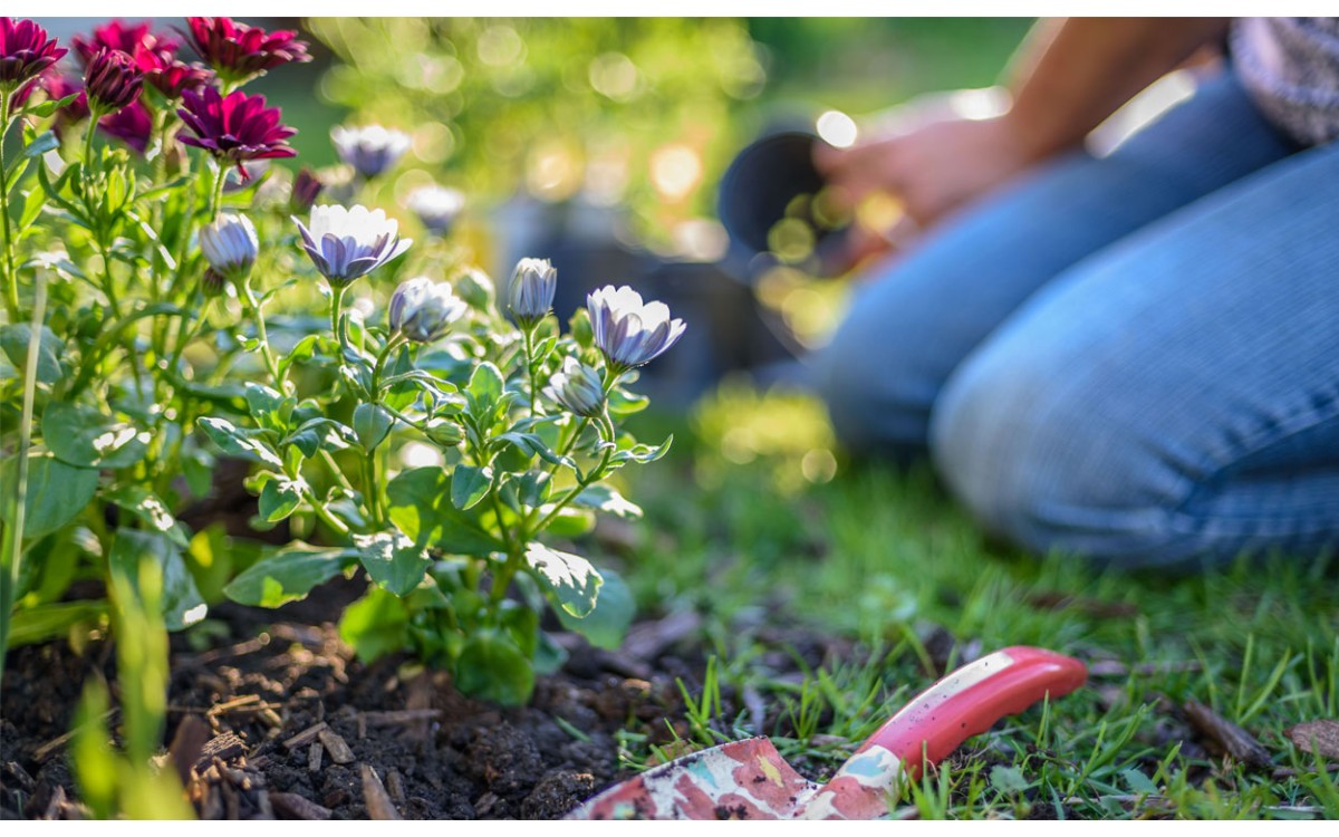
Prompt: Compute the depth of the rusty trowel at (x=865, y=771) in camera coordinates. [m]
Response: 0.72 m

